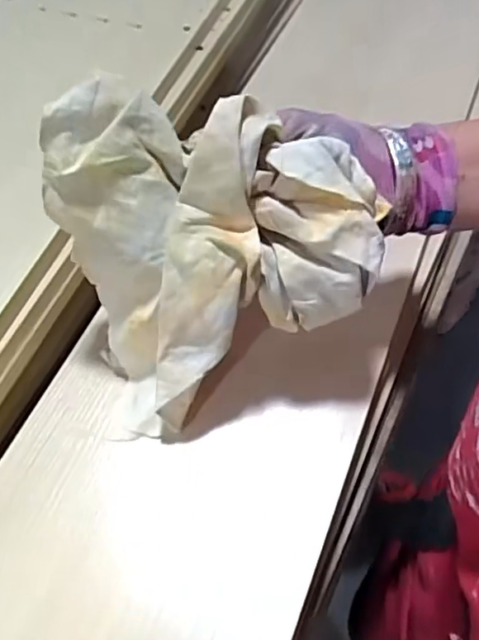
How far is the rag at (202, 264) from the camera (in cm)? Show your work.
Edge pixels: (119, 81), (122, 436)
Real size ≈ 20.2 cm
Apparent size = √((122 - 119)² + (436 - 81)²) = 355 px
Focal length ≈ 610 px
Depth = focal length · real size / apparent size = 610 · 20.2 / 355 = 34.7 cm
